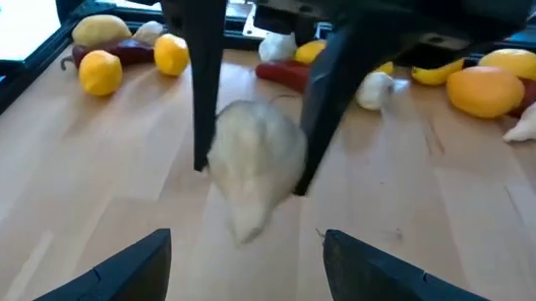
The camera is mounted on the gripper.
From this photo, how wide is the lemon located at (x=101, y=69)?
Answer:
5.3 centimeters.
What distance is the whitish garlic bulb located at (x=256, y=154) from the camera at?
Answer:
12.3 centimeters.
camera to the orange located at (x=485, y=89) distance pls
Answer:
38.6 centimeters.
